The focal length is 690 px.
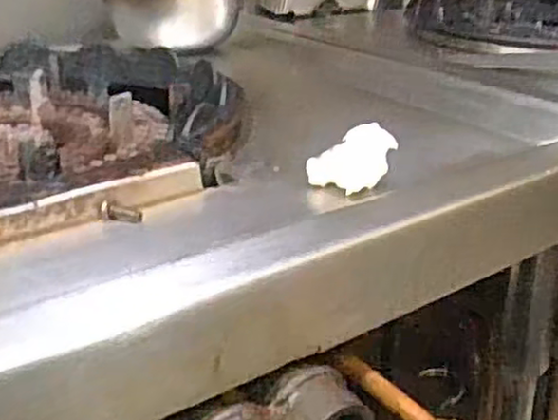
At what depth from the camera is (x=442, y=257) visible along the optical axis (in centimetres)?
32.9

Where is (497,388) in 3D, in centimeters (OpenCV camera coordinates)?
(15.6, 12.6, 49.4)

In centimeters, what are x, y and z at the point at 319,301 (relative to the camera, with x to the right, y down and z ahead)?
(1.7, 3.8, 29.3)

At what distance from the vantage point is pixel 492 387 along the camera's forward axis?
0.49 meters

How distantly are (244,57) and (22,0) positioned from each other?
27.1 cm

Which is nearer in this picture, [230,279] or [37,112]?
[230,279]

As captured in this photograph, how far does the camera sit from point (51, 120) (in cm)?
54.3

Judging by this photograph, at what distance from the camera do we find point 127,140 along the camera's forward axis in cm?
51.8

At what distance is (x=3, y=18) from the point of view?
0.80m

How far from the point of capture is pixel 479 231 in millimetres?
335

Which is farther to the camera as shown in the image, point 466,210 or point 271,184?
point 271,184

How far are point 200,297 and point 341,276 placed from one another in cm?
6.3

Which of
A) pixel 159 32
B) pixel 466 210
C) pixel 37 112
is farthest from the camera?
pixel 159 32

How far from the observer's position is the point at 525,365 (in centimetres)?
49.0

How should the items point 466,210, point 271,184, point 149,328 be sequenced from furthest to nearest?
1. point 271,184
2. point 466,210
3. point 149,328

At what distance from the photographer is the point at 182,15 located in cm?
70.6

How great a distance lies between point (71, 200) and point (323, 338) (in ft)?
0.47

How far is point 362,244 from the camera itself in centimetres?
29.8

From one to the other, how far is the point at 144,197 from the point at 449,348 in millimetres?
252

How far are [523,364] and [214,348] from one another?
302mm

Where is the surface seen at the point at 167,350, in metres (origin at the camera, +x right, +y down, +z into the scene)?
(-0.039, 0.049, 0.260)

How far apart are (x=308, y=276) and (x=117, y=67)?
0.40 metres

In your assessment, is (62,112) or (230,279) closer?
(230,279)
